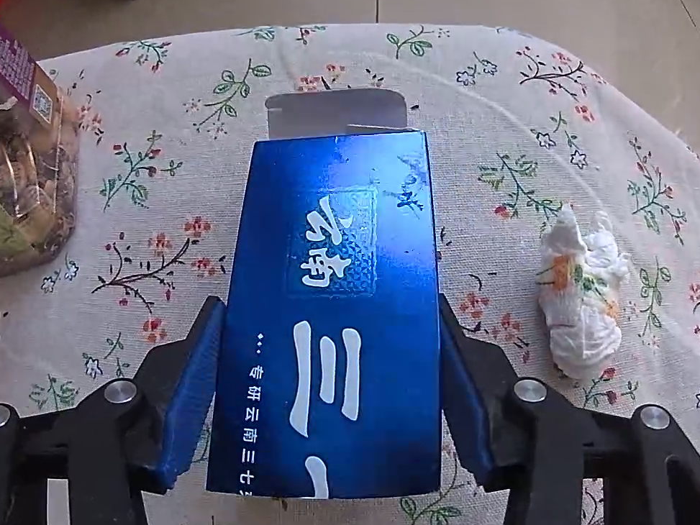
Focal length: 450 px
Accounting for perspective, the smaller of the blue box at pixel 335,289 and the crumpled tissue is the crumpled tissue.
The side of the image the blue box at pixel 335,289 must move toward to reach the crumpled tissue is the right.
